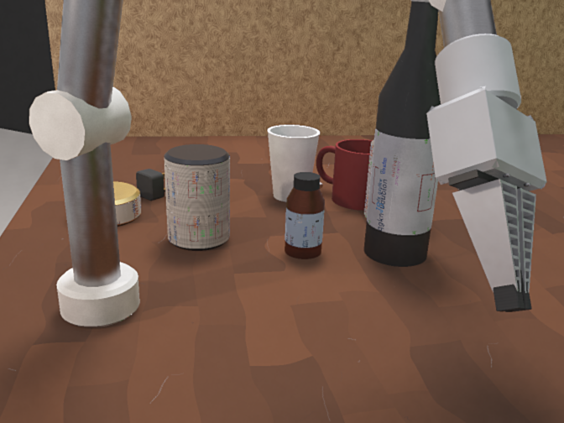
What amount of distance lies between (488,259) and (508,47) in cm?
16.3

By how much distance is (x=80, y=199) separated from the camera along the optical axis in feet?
1.558

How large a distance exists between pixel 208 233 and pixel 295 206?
4.19 inches

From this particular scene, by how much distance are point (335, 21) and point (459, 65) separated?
2.463 feet

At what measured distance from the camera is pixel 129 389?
433mm

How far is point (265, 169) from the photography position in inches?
37.76

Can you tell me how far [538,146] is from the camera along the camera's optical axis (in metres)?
0.427

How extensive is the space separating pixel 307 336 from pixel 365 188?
1.076 feet

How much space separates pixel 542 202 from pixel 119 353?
672 mm

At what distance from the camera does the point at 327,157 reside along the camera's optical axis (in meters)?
1.040

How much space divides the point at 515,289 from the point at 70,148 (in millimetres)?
348

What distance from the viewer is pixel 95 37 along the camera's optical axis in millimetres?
422

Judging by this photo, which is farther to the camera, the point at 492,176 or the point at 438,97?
the point at 438,97

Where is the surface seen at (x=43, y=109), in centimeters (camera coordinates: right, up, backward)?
(-18.5, 7.9, -44.5)

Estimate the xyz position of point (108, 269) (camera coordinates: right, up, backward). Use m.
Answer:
(-0.154, -0.052, -0.507)

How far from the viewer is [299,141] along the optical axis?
772 millimetres

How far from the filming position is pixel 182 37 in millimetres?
1075

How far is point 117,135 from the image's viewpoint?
478 mm

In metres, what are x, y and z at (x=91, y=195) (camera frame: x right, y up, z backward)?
(-0.159, 0.014, -0.475)
